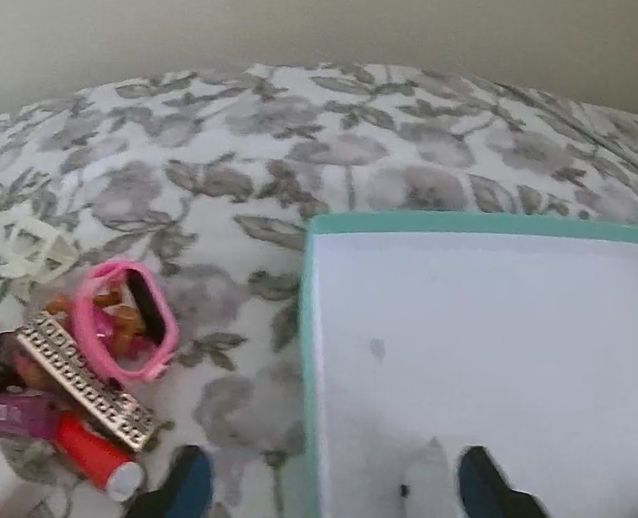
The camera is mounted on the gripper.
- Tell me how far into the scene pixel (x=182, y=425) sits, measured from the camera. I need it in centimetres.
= 18.5
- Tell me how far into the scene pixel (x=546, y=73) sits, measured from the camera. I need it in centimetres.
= 40.8
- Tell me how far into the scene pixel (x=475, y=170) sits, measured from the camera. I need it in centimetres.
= 29.3
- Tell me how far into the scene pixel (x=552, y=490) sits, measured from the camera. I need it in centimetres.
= 15.4
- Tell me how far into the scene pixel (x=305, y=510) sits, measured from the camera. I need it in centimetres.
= 15.9
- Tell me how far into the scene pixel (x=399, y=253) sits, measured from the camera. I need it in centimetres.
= 23.6
